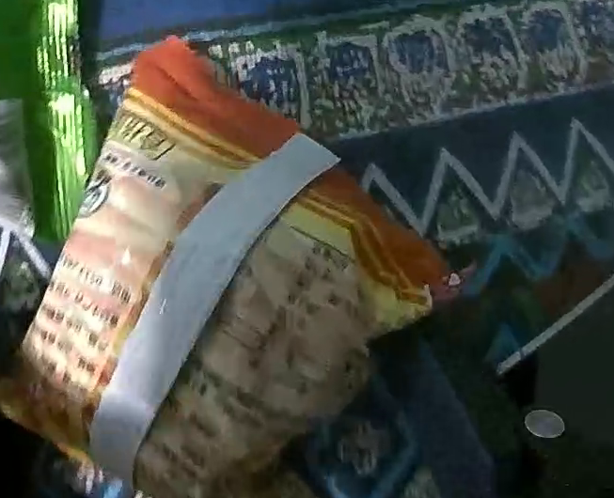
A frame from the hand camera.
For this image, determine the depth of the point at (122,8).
approximately 12.4 cm
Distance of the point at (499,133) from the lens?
approximately 13.4 cm
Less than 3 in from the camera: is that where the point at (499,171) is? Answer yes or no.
no
